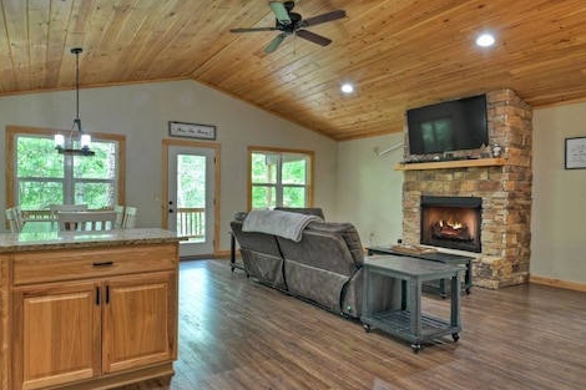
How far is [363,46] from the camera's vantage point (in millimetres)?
5106

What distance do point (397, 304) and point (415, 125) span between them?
3.49 metres

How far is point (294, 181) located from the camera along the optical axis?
8.63 meters

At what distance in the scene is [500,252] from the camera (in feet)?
18.6

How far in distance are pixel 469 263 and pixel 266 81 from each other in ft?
13.0

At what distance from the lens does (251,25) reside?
4.71 metres

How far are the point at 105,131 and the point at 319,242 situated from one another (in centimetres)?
424

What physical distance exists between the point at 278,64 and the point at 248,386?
4.59 m

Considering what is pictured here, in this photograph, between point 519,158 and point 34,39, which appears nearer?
point 34,39

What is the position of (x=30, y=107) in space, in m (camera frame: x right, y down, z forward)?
(-3.78, -1.26, 5.82)

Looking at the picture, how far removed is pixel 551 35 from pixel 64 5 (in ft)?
14.6

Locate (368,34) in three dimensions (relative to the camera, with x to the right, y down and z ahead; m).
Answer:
(0.83, -1.80, 4.82)

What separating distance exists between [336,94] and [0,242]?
5388 millimetres

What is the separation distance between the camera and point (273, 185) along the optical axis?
8.29 metres

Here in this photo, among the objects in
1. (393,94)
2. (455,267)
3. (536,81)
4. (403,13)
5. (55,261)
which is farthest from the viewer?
(393,94)

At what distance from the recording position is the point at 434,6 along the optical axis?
163 inches

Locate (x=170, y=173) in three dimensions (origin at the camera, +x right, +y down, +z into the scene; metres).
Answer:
(-2.10, -0.36, 7.06)

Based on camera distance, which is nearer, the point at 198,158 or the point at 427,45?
the point at 427,45

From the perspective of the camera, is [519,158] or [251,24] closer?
[251,24]

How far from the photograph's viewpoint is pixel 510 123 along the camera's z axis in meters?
5.61

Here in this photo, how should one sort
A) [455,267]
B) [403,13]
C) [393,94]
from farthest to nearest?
[393,94]
[403,13]
[455,267]

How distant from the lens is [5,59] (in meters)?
4.19

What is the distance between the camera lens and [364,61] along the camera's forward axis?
5464mm
